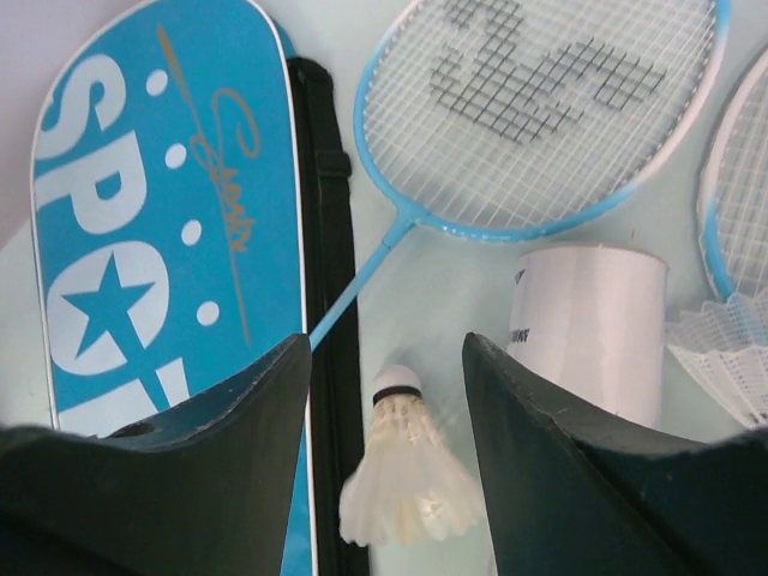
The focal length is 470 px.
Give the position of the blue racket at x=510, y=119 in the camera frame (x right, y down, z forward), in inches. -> (2.9, -4.0, 11.0)
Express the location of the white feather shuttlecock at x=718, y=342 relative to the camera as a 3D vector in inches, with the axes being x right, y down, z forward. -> (5.2, 0.8, 7.3)
